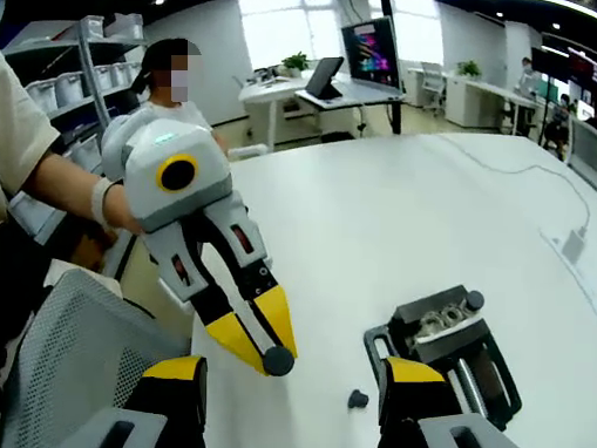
Now find how far the vise near 449,338 is from point 360,228.
21.2 centimeters
Now find how far point 307,219 is from the loose stopper near 358,398.
26.8 centimeters
Now find how far point 242,372 is from point 241,32.
443.5 centimeters
Now find how far point 225,235 is from point 249,345.
7.6 centimeters
Depth reading at the loose stopper near 358,398?
16.7 centimeters
Farther one, point 225,235 or point 360,228?
Point 360,228
From where this photo was taken, how far away is the vise near 449,338?
16.5 centimeters
Find which of point 307,219 and point 249,345 lies farther from the camera.
Point 307,219
